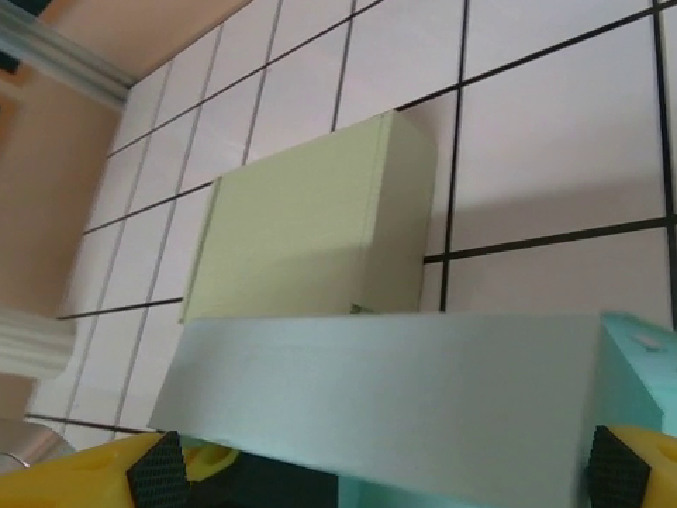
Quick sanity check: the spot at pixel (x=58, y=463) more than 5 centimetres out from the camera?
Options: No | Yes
Yes
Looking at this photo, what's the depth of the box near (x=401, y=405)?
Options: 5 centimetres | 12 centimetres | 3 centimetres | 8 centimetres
12 centimetres
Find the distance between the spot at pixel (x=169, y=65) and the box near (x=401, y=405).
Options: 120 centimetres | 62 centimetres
62 centimetres
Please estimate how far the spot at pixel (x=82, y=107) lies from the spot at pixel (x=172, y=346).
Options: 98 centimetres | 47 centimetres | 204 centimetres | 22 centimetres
47 centimetres
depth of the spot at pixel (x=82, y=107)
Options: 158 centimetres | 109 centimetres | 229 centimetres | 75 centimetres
75 centimetres
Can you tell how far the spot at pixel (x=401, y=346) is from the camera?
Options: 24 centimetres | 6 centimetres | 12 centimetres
12 centimetres
